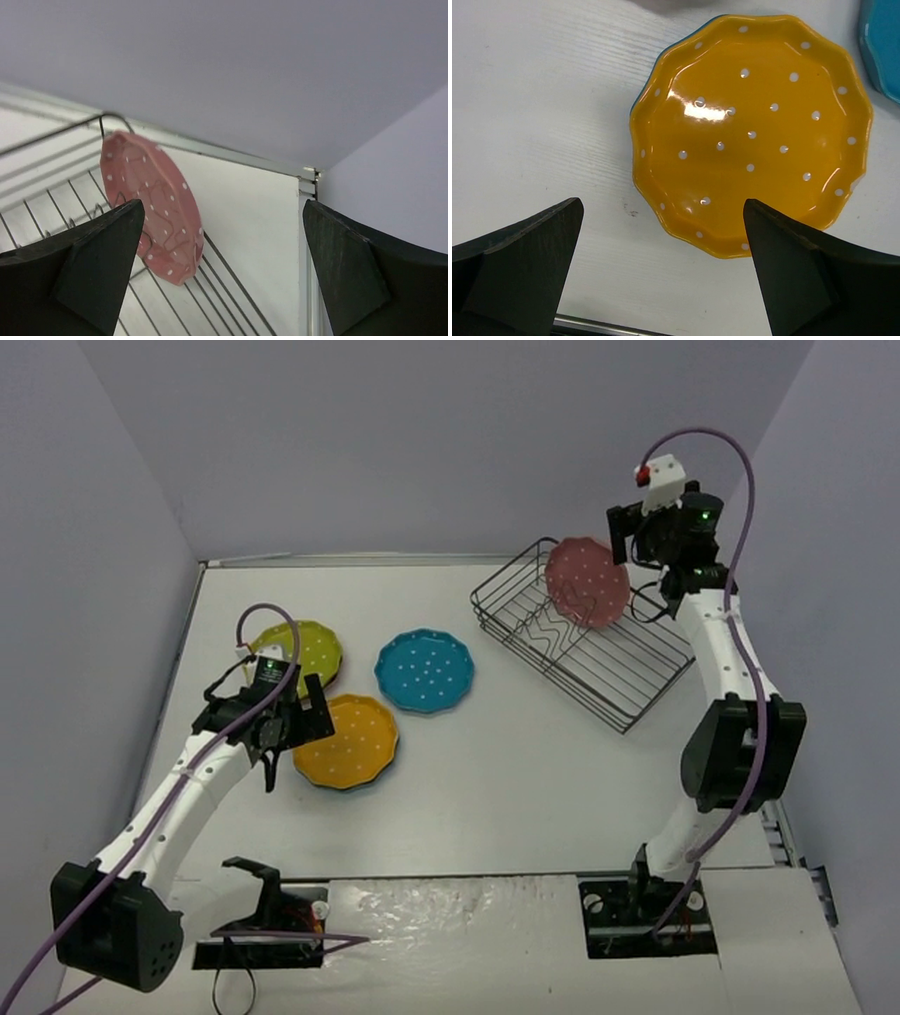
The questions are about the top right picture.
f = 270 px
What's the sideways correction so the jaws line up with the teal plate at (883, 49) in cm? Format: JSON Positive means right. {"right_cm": 18.0}
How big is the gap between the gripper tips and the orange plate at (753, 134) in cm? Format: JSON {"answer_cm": 11.6}
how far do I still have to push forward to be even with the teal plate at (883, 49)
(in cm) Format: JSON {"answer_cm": 14.2}
